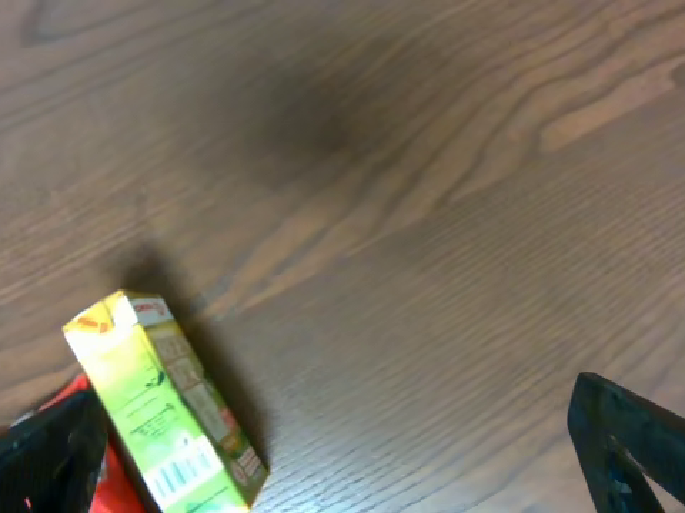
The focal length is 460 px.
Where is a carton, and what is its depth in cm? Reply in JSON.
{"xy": [166, 406], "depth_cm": 23.3}
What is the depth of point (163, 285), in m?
0.302
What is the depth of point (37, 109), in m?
0.329
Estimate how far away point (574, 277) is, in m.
0.287
